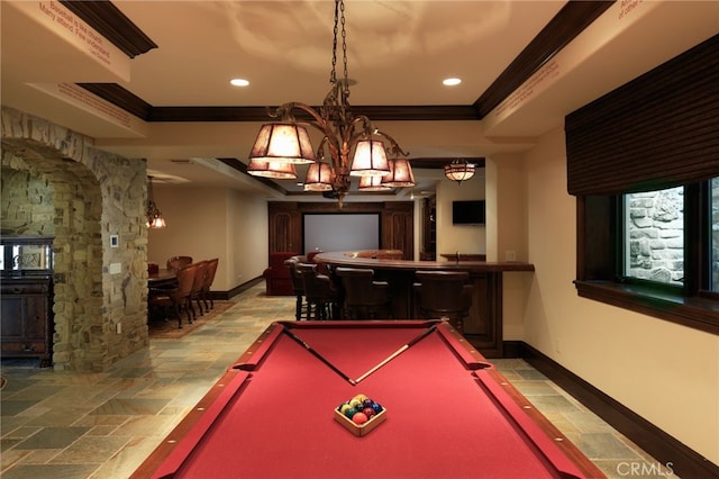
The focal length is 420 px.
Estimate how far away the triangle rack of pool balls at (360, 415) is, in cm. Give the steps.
Opposite edges: (345, 428), (378, 402)
Physical size ≈ 15.4 cm
Size in the image = √((378 - 345)² + (428 - 402)²) = 42 px
Depth = focal length · physical size / size in the image = 420 · 15.4 / 42 = 154.0 cm
